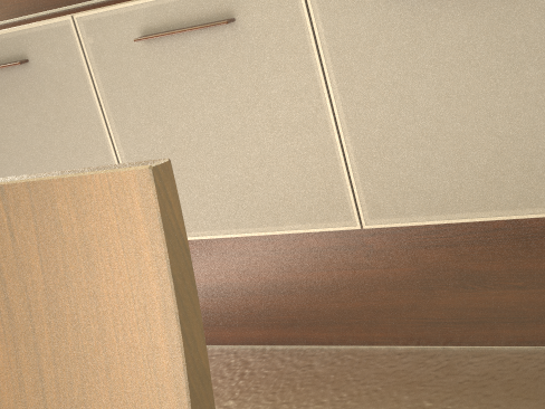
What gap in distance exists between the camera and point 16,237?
1.88ft

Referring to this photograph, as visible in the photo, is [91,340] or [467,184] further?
[467,184]

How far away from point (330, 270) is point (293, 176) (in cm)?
54

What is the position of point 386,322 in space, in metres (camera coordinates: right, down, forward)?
(0.30, 0.31, 2.61)

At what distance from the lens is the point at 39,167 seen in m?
2.56

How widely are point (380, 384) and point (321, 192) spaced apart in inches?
22.9

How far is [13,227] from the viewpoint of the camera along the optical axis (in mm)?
571

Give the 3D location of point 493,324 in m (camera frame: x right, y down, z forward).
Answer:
(0.55, 0.30, 2.44)

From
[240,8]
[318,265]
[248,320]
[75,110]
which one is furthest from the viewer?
[248,320]

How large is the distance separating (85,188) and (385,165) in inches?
60.7

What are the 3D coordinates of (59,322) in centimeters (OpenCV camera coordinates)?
(-12, 7, 57)

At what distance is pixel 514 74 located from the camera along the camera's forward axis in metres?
1.82

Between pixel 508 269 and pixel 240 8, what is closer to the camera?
pixel 240 8

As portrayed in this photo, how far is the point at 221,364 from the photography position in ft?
9.26

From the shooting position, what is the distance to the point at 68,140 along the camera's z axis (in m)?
2.47

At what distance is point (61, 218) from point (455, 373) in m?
1.97

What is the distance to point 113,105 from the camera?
2.36 m

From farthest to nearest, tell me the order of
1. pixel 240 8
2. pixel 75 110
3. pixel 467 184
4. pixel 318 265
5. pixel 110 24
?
pixel 318 265, pixel 75 110, pixel 110 24, pixel 240 8, pixel 467 184

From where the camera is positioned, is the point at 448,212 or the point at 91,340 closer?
the point at 91,340

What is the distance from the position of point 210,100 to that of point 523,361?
97cm

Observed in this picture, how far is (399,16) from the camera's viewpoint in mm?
1902

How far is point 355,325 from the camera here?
2665mm

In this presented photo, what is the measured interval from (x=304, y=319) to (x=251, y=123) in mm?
769
